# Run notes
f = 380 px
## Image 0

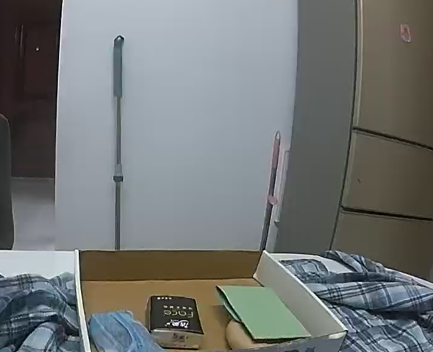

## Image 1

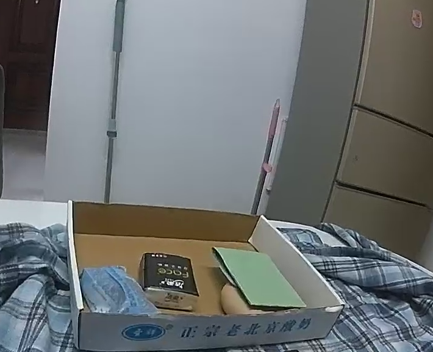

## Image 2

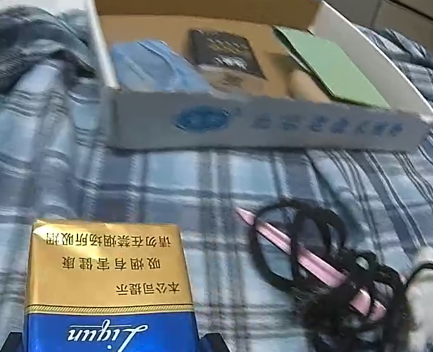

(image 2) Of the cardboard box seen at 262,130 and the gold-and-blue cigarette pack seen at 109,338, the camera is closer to the gold-and-blue cigarette pack.
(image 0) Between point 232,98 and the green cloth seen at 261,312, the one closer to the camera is the green cloth seen at 261,312.
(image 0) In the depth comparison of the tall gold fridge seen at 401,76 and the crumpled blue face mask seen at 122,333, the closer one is the crumpled blue face mask.
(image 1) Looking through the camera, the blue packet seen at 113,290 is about one foot away.
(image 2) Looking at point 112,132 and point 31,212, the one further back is point 112,132.
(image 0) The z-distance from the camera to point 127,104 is five feet.
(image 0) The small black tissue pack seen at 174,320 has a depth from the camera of one foot.
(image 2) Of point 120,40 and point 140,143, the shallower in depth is point 140,143.
